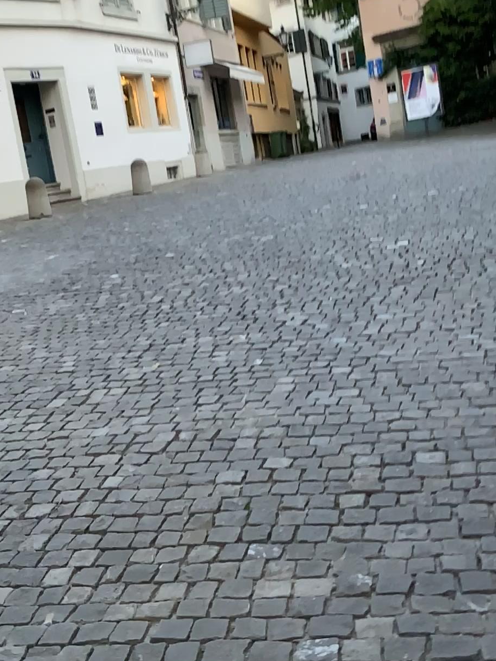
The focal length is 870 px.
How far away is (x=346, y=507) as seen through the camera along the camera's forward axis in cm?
301

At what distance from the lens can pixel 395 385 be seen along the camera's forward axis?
4092 mm

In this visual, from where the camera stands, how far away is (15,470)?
3.82 m

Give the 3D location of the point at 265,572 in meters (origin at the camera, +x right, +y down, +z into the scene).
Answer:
(0.05, 0.73, 2.68)

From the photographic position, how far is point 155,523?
312 cm

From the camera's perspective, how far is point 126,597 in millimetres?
2669

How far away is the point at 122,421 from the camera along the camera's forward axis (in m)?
4.25

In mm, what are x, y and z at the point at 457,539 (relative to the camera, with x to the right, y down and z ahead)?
(618, 620, 2674)

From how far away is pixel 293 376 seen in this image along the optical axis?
446 centimetres

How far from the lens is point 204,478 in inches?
135

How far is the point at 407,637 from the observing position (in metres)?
2.26
